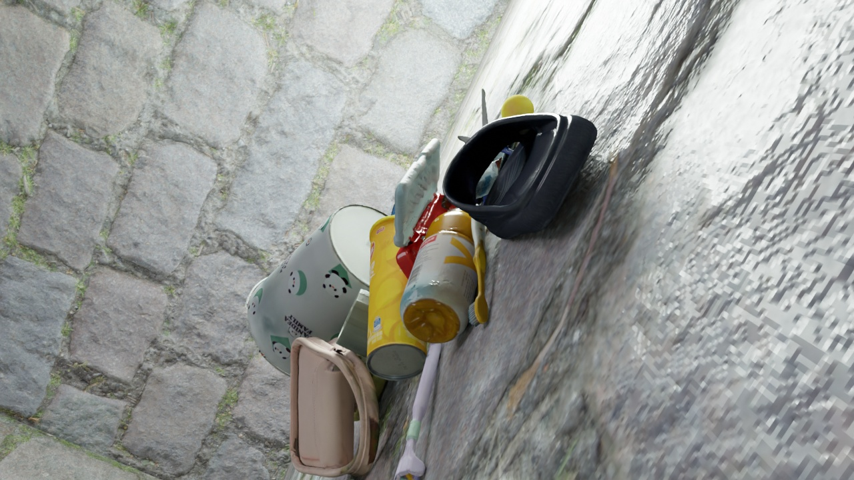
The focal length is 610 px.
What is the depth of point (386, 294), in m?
0.716
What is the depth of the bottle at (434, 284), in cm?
64.0
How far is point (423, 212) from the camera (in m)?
0.741
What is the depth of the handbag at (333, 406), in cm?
82.1
